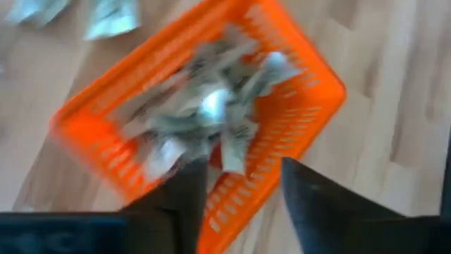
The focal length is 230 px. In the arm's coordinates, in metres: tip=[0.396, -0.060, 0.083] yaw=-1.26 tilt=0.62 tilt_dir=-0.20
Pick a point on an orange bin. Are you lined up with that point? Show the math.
Orange bin: at (297, 110)
Spot straight below the gripper: (225, 169)
Offset right in the picture ≈ 0.072 m
Offset up in the picture ≈ 0.049 m
Picture right, in the arm's axes = (cos(yaw), sin(yaw)) = (cos(-1.26), sin(-1.26)) = (0.306, -0.952)
Picture up, in the arm's axes = (-sin(yaw), cos(yaw)) = (0.952, 0.306)
Move = offset right × picture right + offset up × picture up = 0.072 × (0.306, -0.952) + 0.049 × (0.952, 0.306) = (0.069, -0.054) m
Goal = tip + move = (0.396, -0.060) + (0.069, -0.054) = (0.465, -0.114) m
Length of the move = √(0.069² + (-0.054)²) = 0.088 m
Lined up (within 0.02 m)? 0.088 ≥ 0.02, so no
